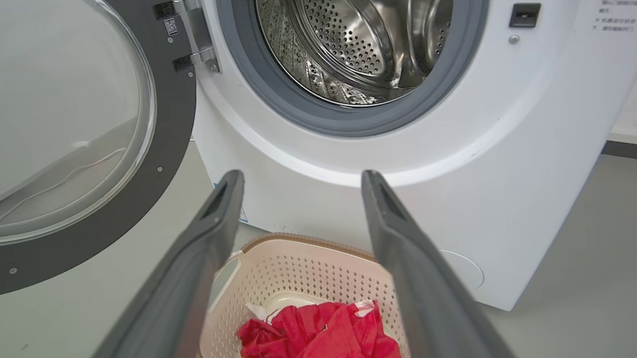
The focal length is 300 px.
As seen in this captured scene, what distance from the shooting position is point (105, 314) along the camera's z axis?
2.001 feet

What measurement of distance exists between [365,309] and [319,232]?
0.161 meters

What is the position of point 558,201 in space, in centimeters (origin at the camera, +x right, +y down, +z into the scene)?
(28.0, 2.6, 36.7)

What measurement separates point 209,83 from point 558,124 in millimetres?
483

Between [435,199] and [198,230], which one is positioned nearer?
[198,230]

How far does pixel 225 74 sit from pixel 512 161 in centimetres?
42.4

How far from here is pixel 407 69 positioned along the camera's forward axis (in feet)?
2.418

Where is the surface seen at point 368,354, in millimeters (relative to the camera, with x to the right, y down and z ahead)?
(69, 245, 436)

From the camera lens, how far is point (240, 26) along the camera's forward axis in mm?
425

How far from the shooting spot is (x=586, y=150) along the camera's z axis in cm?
31.9

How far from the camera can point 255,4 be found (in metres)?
0.449

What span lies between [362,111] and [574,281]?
20.77 inches

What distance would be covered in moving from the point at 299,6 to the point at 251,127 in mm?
410

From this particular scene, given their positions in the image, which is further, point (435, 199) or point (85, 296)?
point (85, 296)

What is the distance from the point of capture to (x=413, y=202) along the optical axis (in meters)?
0.458

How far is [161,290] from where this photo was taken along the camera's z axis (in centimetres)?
6.7

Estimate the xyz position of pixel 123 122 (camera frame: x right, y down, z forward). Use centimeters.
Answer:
(-26.7, -7.7, 38.7)

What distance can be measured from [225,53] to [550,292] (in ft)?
2.331

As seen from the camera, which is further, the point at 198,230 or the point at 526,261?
the point at 526,261

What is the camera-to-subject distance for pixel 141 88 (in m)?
0.388

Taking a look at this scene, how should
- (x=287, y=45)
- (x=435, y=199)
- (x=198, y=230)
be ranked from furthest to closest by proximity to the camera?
(x=287, y=45) > (x=435, y=199) > (x=198, y=230)

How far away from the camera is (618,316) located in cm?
53.0

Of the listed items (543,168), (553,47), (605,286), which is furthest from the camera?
(605,286)
